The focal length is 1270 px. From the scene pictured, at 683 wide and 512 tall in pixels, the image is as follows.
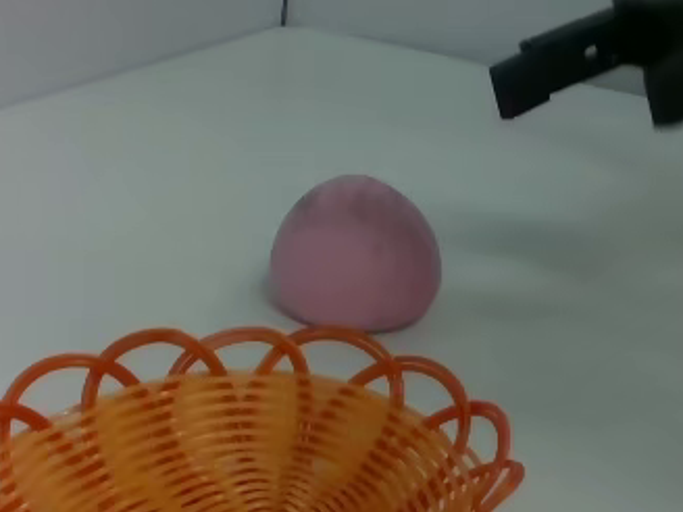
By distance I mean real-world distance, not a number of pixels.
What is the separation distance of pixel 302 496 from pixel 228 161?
29.4cm

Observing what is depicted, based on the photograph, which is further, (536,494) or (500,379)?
(500,379)

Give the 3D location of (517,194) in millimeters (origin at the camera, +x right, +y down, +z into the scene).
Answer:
(81, -28, 596)

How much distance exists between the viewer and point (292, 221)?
43.8 centimetres

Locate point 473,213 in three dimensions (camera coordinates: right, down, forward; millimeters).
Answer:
(58, -19, 565)

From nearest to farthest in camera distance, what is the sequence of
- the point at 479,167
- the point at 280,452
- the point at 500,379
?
the point at 280,452 → the point at 500,379 → the point at 479,167

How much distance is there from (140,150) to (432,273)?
20.2 cm

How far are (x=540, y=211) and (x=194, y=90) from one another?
0.214m

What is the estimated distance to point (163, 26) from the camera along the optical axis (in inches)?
28.33

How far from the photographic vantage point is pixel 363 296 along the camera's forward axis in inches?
16.75

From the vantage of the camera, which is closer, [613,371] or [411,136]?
[613,371]

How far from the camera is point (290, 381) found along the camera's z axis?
13.28 inches

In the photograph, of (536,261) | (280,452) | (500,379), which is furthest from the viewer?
(536,261)

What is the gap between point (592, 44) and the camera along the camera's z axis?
41.9 centimetres

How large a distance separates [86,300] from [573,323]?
17.6 cm

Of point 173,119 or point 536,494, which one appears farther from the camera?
point 173,119

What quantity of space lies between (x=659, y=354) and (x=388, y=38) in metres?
0.420

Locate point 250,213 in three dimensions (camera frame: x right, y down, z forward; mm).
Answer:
(-38, -18, 533)

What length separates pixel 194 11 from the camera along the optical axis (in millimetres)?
744

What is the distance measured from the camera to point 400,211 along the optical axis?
1.421 ft

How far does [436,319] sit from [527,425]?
7.6 centimetres

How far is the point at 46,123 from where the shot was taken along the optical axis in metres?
0.609

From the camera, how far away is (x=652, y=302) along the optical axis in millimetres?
493
